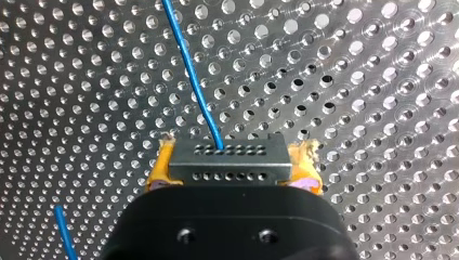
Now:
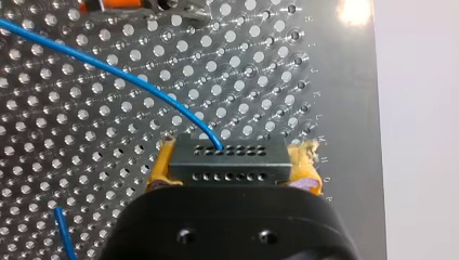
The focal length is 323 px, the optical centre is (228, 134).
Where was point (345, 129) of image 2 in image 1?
out of view
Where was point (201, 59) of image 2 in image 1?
out of view
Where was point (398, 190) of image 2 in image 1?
out of view
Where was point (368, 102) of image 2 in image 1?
out of view
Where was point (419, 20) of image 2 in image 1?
out of view
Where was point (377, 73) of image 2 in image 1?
out of view
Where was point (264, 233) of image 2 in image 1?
on the gripper
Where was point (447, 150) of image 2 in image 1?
out of view
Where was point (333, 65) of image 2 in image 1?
out of view
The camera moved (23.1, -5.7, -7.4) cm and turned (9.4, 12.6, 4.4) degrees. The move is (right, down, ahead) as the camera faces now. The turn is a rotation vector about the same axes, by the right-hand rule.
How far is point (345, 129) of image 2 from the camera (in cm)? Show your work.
In image 1: out of view, so can't triangulate
Depth by eye ≈ 28.4 cm
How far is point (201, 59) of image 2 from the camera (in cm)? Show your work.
In image 1: out of view, so can't triangulate
Depth by eye ≈ 27.0 cm
